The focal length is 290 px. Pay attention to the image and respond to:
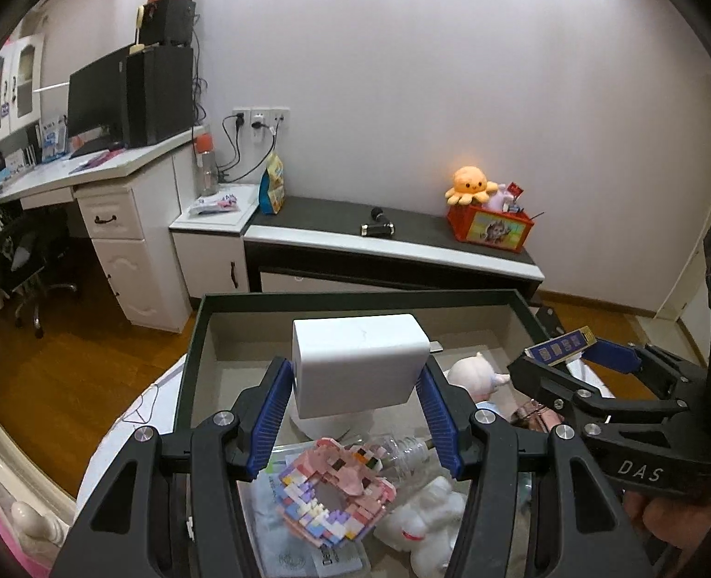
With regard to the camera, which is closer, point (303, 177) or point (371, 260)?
point (371, 260)

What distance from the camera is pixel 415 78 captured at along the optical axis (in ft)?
2.81

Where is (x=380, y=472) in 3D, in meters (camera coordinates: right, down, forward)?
(0.013, 0.092, 0.122)

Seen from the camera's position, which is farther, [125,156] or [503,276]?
[503,276]

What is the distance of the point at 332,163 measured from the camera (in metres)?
1.09

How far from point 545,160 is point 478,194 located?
0.49 m

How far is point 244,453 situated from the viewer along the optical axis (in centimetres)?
6.4

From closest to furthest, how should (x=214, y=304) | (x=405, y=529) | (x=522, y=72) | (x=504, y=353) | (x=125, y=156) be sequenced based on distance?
1. (x=405, y=529)
2. (x=214, y=304)
3. (x=504, y=353)
4. (x=125, y=156)
5. (x=522, y=72)

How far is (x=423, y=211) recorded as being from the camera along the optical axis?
48.30 inches

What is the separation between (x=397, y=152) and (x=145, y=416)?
3.809 ft

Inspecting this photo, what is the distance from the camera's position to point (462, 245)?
3.452ft

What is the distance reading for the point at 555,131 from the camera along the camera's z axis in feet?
3.00

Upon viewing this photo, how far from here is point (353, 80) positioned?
0.87m

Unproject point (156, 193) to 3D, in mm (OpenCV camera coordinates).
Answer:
(-659, -318, 737)

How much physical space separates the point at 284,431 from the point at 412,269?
86.8 cm

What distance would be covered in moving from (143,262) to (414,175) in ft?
3.62

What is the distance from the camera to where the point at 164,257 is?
861 millimetres

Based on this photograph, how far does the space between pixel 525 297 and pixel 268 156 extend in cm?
122.8

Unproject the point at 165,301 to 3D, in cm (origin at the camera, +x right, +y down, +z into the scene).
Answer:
(-71.3, 4.6, 90.2)

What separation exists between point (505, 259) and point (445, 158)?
1.592 feet

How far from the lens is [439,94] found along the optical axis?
89.1 centimetres

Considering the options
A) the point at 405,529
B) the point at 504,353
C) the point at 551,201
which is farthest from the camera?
the point at 551,201

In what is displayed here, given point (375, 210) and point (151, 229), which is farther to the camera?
point (375, 210)
